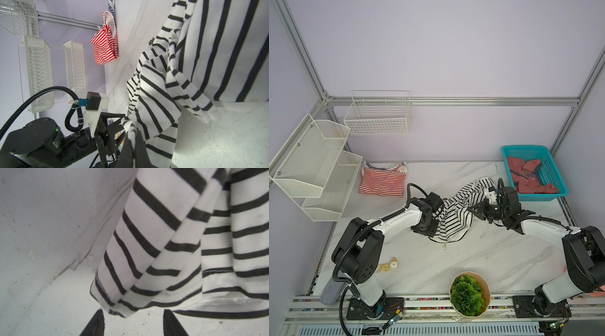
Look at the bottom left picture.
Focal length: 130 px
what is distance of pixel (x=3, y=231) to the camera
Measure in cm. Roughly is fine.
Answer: ~12 cm
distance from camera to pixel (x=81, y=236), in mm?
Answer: ~119 mm
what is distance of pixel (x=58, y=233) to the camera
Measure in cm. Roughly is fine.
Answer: ~12 cm
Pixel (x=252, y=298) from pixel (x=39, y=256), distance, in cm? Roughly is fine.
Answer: ~21 cm
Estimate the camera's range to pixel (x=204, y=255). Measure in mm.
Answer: ~117 mm
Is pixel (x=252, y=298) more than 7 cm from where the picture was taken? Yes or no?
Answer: yes
